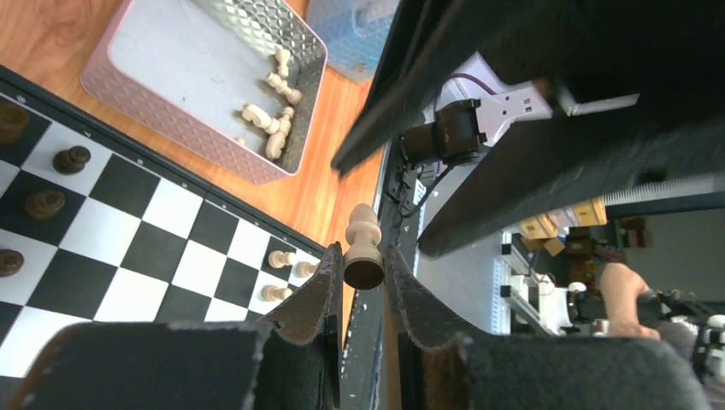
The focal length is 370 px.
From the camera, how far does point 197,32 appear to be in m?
0.34

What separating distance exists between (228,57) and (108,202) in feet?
0.62

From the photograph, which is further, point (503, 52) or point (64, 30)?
point (64, 30)

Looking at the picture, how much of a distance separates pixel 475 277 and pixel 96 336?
31.19 inches

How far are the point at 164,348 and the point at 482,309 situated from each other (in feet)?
2.69

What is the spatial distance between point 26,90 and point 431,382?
28.9 cm

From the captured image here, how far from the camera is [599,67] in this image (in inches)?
4.78

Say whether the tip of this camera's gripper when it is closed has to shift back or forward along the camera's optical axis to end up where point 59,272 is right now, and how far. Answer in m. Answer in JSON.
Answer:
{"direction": "forward", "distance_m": 0.071}

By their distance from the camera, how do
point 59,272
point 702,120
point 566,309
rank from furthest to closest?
point 566,309 > point 59,272 > point 702,120

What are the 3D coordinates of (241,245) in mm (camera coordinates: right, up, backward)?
(-112, -33, -324)

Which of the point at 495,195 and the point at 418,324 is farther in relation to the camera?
the point at 495,195

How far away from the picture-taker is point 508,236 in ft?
3.15

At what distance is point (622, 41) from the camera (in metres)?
0.11

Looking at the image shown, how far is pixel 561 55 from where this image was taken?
127 millimetres

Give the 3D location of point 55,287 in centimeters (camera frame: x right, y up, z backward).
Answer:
(-18.8, -4.7, -21.9)

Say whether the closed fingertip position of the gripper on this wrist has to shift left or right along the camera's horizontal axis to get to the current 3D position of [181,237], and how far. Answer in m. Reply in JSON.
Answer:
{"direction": "left", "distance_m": 0.143}

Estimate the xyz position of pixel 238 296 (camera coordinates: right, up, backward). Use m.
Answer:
(-0.112, -0.075, -0.314)

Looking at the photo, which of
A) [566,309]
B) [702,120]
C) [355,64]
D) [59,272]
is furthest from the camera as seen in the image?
[566,309]

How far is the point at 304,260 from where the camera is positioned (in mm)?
380

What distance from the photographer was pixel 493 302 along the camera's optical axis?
2.751 feet

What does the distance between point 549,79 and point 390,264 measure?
0.09 m

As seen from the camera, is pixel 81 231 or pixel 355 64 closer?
pixel 81 231

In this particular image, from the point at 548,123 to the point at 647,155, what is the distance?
0.04 m

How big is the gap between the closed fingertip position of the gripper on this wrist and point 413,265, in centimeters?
44.6

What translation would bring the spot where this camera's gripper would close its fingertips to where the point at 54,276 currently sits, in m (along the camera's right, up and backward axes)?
(-0.187, -0.023, -0.069)

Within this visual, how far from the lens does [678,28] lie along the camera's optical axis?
0.10 m

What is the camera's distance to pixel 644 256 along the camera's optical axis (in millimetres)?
4193
